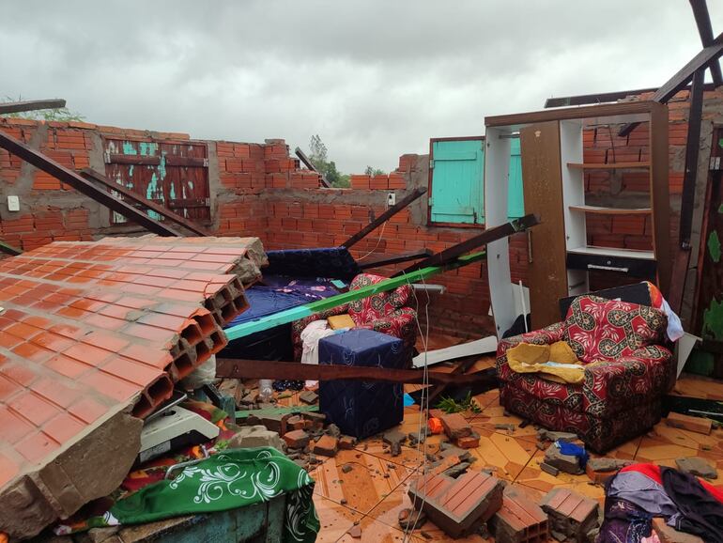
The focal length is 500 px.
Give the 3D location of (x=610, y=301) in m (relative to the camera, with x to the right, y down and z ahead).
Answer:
(2.02, 0.24, 4.04)

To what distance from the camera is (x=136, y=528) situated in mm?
1438

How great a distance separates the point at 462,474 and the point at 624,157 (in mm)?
3543

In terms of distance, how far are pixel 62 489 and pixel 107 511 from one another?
0.22 m

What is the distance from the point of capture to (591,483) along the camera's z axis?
10.0ft

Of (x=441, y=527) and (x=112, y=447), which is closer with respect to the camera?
(x=112, y=447)

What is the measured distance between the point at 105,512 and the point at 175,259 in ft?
4.32

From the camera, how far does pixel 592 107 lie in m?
4.04

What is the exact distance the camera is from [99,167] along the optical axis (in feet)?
18.8

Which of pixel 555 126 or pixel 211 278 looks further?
pixel 555 126

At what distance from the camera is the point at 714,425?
12.3 feet

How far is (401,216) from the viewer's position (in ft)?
20.2

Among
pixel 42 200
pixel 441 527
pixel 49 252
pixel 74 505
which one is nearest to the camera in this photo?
pixel 74 505

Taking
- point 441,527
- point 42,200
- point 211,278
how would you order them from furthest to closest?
point 42,200
point 441,527
point 211,278

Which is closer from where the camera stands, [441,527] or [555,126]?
[441,527]

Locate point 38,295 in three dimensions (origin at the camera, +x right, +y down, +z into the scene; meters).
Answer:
(-1.62, 0.12, 2.50)

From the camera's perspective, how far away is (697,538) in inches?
78.7

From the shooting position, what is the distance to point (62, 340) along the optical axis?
6.19ft

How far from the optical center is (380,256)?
6.10m

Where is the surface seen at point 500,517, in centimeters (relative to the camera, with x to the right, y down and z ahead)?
(70, 124, 252)

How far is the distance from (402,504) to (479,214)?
11.6ft

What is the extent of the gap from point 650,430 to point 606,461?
33.1 inches

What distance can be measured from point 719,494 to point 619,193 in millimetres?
3175
